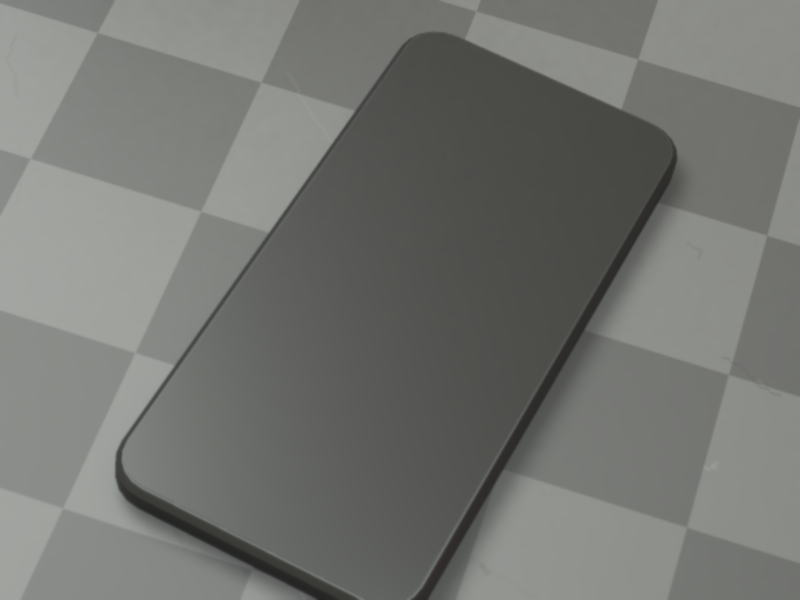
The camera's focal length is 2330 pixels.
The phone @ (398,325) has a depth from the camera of 54.6 cm.
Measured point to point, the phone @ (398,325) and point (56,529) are 9.3 cm apart.
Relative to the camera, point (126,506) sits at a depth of 52.0 cm.
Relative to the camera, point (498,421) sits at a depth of 53.3 cm.
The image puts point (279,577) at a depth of 51.0 cm.
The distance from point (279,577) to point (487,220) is 10.9 cm.
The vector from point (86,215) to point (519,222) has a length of 10.5 cm.
